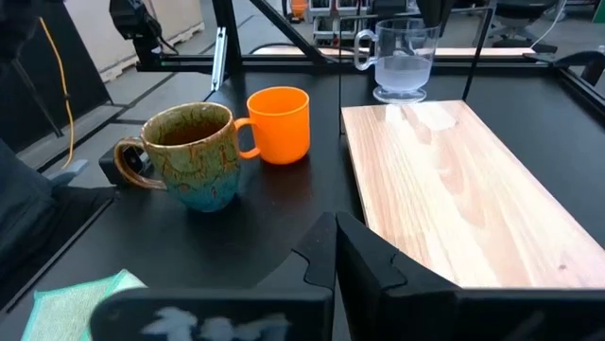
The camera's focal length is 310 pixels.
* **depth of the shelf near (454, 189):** 0.335 m
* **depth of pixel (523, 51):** 0.712 m
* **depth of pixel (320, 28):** 2.183 m
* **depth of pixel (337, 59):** 0.731 m
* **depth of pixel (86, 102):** 2.416 m
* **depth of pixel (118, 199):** 0.416 m
